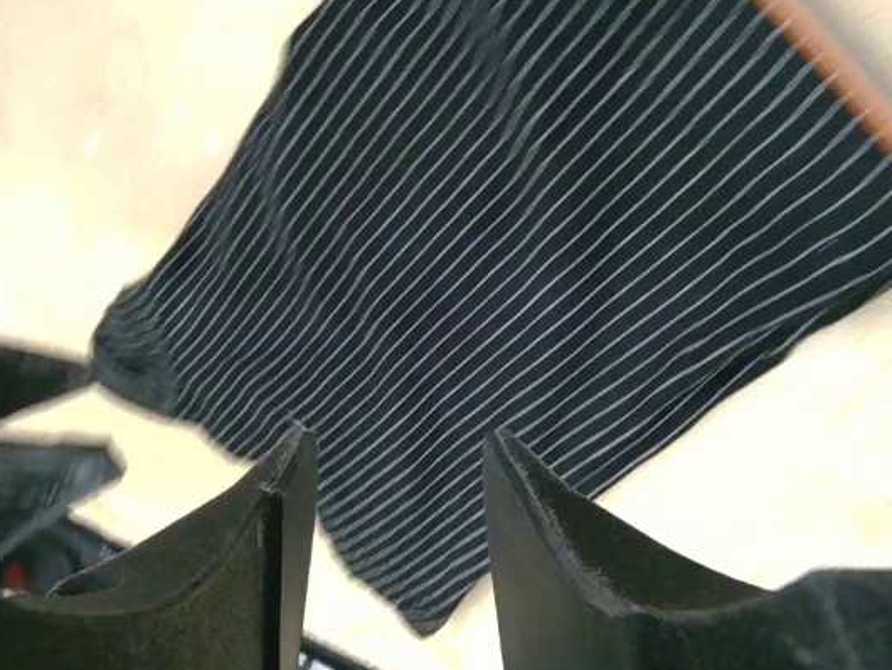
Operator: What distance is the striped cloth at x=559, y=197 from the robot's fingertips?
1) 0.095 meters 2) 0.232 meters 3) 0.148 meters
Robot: 1
